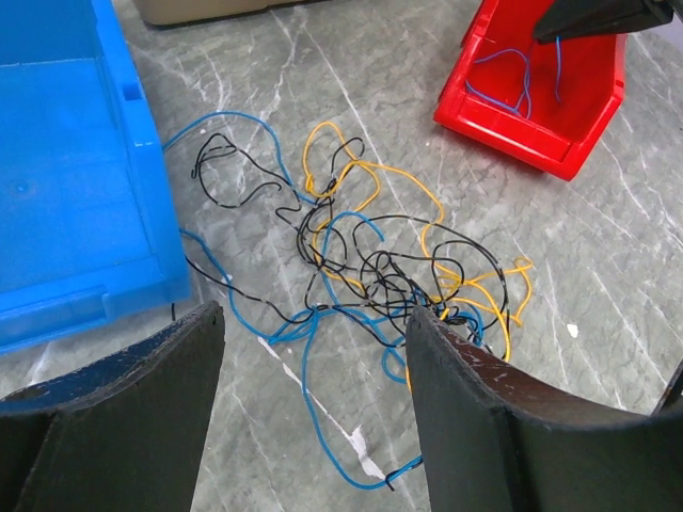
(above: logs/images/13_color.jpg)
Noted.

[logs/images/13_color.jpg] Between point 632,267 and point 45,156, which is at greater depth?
point 632,267
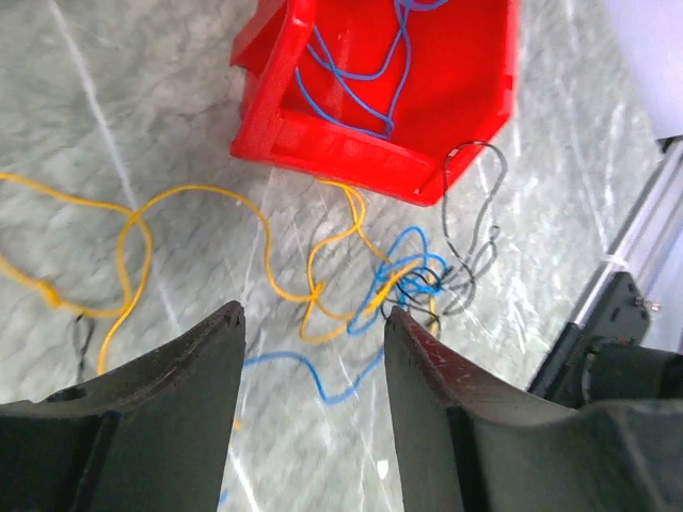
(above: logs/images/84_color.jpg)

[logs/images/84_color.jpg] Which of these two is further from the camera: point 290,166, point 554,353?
point 554,353
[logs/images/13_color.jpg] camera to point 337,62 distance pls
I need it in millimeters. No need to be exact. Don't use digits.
four hundred eight millimetres
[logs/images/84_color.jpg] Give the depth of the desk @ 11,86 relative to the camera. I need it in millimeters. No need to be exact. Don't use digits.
one hundred eighty-three millimetres
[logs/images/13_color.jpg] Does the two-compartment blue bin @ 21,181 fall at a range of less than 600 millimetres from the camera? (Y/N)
Y
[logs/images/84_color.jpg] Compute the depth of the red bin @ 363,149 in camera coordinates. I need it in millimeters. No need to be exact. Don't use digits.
two hundred twenty millimetres
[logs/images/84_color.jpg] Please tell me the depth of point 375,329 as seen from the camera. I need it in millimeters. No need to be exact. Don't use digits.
two hundred seventy-nine millimetres
